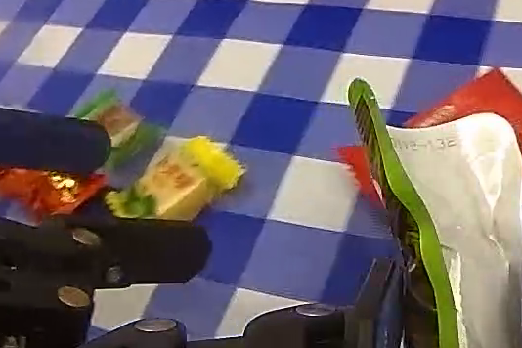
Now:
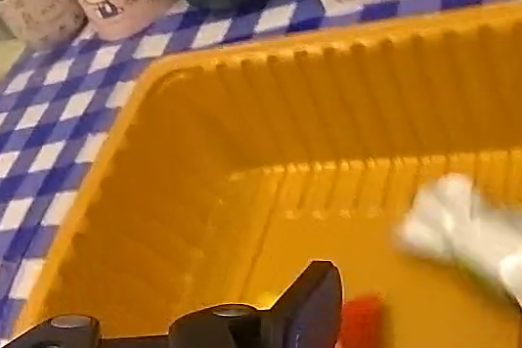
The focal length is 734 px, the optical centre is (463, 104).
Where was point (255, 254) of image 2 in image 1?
out of view
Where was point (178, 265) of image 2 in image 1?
out of view
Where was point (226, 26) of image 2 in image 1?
out of view
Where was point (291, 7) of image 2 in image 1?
out of view
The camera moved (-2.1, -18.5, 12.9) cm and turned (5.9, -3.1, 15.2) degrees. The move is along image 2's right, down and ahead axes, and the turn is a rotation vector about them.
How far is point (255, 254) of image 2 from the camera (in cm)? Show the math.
Match in image 1: out of view, so can't triangulate
Depth by eye: about 33.5 cm
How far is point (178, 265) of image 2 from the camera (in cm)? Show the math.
Match in image 1: out of view, so can't triangulate
Depth by eye: about 33.3 cm
